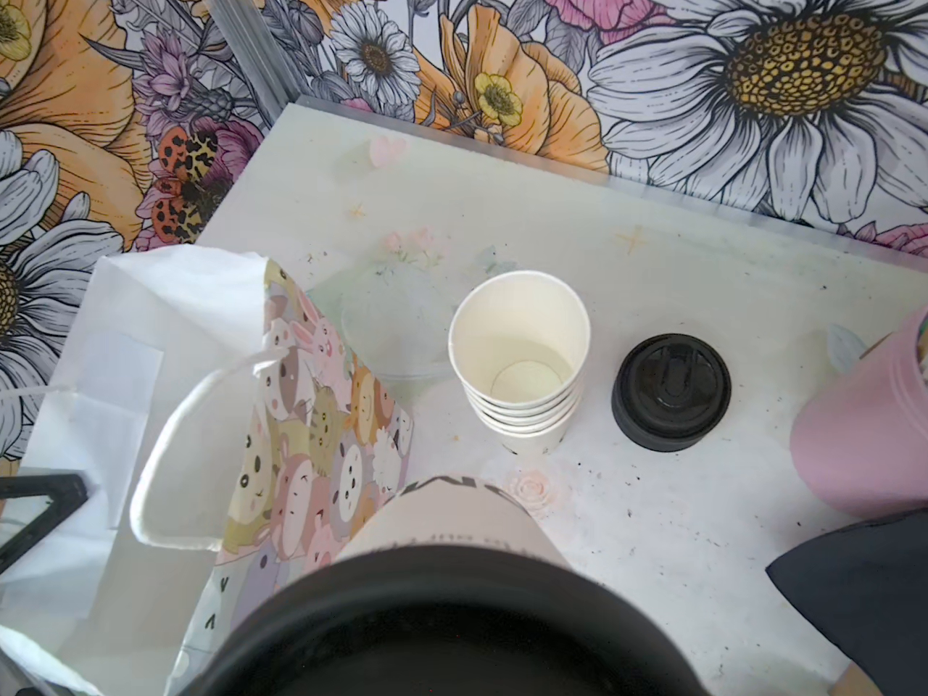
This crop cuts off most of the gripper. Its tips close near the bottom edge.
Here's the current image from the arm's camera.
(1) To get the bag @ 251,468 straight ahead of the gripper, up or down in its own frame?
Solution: down
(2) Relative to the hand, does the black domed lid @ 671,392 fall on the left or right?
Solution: right
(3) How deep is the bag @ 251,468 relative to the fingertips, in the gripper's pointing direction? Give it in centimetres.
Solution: about 12.3 cm
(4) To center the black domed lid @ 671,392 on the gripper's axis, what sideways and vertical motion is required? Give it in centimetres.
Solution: 18.3 cm right / 7.5 cm down
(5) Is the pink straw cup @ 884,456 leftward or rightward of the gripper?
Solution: right
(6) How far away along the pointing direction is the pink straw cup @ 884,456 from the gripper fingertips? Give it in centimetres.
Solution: about 20.2 cm
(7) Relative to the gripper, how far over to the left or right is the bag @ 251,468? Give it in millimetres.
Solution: 89 mm left
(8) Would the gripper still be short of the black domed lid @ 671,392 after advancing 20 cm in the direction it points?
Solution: yes
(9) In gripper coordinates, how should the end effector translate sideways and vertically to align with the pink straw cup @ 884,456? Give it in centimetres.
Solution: 27.5 cm right / 7.0 cm down
